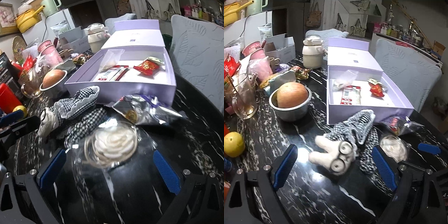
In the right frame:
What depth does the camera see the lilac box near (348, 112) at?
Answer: 21.5 cm
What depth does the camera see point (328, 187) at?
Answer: 14.2 cm
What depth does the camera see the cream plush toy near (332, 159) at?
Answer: 12.9 cm
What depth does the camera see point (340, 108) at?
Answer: 20.7 cm
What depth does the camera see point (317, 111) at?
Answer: 26.6 cm
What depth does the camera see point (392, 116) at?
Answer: 22.1 cm
